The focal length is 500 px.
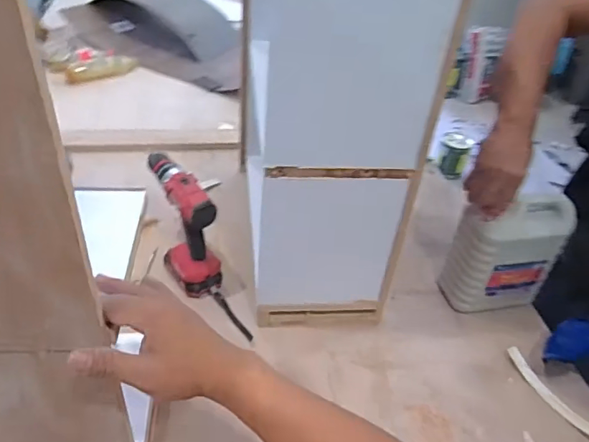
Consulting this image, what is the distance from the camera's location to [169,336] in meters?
0.418

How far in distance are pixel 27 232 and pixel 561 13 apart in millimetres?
899

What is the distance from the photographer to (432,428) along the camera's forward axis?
76.1 centimetres

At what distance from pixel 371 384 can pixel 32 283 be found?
1.888 feet

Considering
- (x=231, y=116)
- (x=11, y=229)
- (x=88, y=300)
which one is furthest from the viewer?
(x=231, y=116)

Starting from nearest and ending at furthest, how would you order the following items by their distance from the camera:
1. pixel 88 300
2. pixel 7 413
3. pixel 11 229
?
pixel 11 229 < pixel 88 300 < pixel 7 413

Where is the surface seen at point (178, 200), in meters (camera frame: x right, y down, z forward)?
(-0.193, -0.034, 0.828)

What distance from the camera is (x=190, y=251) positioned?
2.934 ft

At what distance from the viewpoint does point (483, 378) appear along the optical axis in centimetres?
82.7

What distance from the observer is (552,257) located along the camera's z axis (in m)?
0.885

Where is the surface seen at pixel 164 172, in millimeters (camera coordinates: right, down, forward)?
(-227, -85, 864)

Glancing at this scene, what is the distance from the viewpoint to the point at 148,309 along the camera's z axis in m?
0.425

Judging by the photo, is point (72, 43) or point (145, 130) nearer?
point (145, 130)

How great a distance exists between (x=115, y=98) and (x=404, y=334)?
961 mm

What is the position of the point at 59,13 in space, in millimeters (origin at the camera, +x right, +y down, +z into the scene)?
(-842, -745, 1773)

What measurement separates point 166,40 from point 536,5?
144.2 centimetres

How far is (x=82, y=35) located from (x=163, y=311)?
167.8 centimetres

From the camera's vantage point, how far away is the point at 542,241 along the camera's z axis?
2.827 ft

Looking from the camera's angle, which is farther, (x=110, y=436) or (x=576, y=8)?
(x=576, y=8)

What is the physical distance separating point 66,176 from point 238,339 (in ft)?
1.858

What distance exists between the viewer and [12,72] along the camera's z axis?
272 millimetres

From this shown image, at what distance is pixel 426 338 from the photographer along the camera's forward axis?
89.3cm

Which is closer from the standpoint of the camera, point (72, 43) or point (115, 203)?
point (115, 203)
